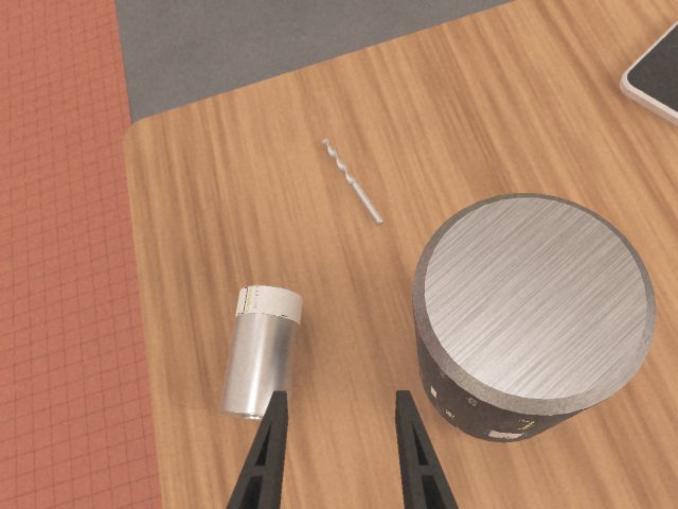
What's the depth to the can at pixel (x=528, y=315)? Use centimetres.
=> Approximately 16.8 centimetres.
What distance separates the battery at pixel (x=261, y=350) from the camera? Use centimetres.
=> Close to 25.8 centimetres.
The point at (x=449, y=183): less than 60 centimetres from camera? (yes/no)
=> Yes
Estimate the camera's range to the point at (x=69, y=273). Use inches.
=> It's 52.0 inches away.
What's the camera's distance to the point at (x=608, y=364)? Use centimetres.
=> That's 15.9 centimetres.
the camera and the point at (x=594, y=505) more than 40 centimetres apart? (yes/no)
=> No
